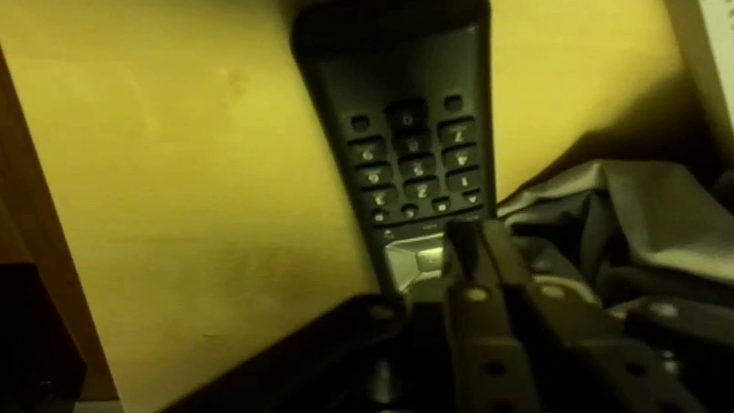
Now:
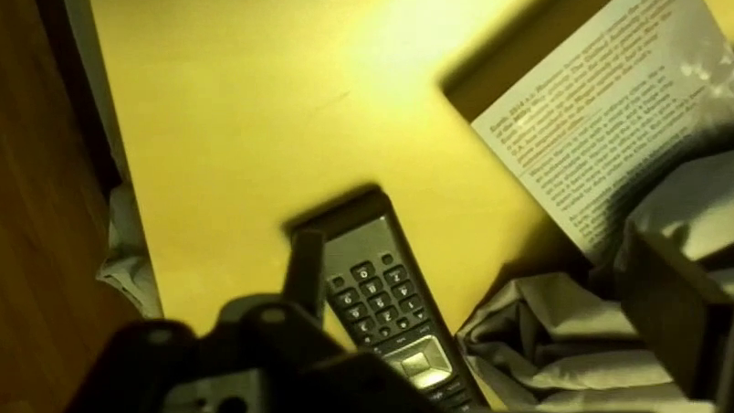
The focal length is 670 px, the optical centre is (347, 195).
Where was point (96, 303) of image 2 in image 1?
hidden
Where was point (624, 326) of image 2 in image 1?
out of view
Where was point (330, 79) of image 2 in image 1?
out of view
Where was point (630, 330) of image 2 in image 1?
out of view
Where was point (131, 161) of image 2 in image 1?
out of view
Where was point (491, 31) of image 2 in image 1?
out of view
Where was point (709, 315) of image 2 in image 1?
on the gripper
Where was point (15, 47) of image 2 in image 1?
out of view
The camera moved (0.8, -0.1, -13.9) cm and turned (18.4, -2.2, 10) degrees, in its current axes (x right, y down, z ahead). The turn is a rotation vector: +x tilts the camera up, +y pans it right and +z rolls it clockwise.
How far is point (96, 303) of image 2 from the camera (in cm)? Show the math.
In image 1: hidden, so can't triangulate
Estimated depth ≈ 158.8 cm
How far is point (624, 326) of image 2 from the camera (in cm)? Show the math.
In image 1: out of view, so can't triangulate
Estimated depth ≈ 30.6 cm
